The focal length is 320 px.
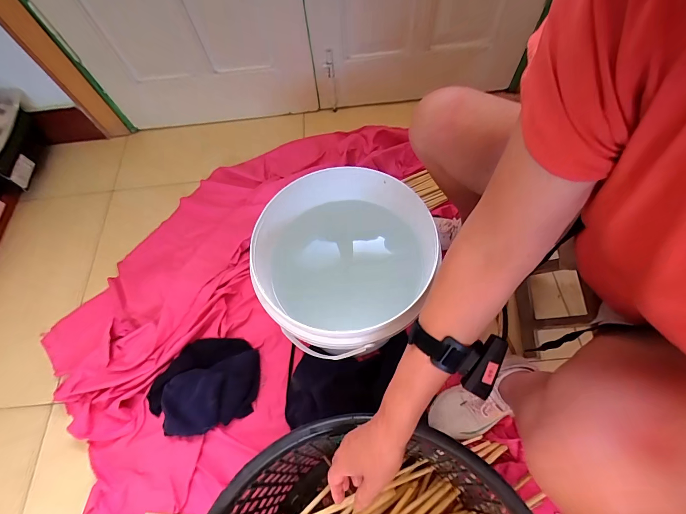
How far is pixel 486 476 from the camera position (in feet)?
1.42

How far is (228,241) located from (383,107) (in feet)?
2.02

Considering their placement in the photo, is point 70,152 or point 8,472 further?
point 70,152

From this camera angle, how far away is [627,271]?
257 millimetres

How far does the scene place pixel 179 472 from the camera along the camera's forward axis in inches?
24.99

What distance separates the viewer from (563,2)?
18.1cm

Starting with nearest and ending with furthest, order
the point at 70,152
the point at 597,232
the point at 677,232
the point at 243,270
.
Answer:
the point at 677,232 → the point at 597,232 → the point at 243,270 → the point at 70,152

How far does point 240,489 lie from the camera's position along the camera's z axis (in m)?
0.45

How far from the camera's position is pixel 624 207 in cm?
22.4

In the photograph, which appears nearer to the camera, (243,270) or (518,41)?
(243,270)

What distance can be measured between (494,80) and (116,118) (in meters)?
1.20

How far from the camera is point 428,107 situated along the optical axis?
43.4 cm

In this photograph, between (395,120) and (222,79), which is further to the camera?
(395,120)

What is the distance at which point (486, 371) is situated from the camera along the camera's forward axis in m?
0.35

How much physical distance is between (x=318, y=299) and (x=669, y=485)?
0.53m

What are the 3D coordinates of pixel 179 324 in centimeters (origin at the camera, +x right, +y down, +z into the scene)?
(-39.5, 16.2, 76.8)

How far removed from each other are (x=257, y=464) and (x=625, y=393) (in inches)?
17.51

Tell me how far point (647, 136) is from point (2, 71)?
53.25 inches

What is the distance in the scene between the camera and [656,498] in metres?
0.22

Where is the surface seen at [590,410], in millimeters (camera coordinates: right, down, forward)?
(207, 129, 266)

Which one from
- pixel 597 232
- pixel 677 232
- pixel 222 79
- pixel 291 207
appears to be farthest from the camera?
pixel 222 79

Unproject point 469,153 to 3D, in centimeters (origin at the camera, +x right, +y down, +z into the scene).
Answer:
(16.9, -13.9, 42.6)

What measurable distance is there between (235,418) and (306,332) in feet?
1.21
